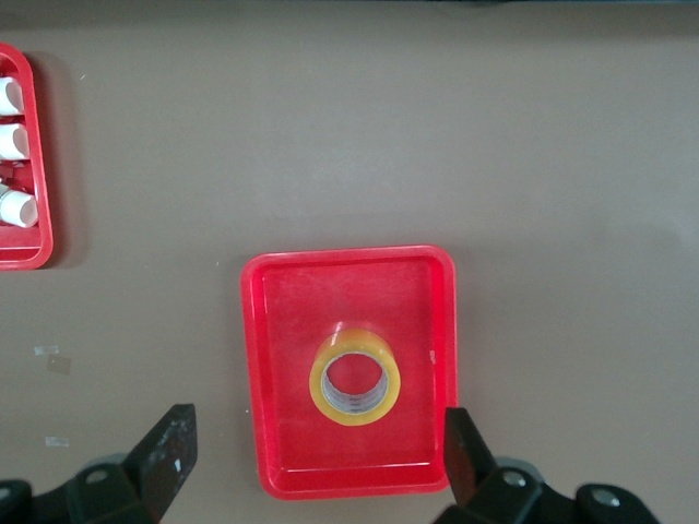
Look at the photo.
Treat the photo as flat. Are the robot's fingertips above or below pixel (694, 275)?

below

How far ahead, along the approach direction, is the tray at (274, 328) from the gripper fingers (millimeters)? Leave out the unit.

393

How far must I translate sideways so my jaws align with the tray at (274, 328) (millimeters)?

88 to the left

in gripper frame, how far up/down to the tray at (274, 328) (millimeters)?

72 down

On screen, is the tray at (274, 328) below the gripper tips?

no

